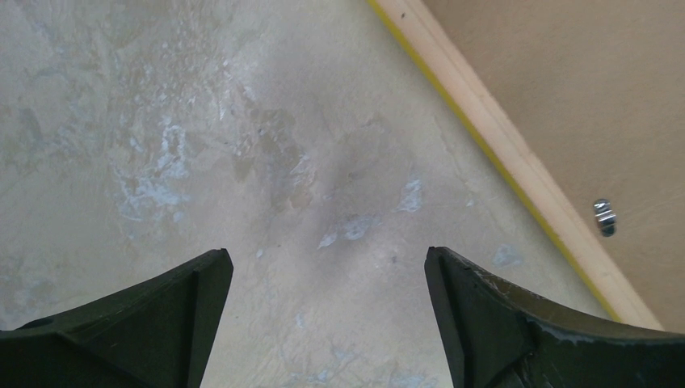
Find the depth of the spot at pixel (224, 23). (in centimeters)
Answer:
17.2 centimeters
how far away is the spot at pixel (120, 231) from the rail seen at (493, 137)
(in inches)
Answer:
8.7 inches
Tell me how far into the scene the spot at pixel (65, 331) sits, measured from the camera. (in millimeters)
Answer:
63 millimeters
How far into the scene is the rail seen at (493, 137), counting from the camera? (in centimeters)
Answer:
18.0 centimeters
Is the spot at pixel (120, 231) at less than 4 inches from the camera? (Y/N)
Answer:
N
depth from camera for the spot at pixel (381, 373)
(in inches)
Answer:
9.2 inches
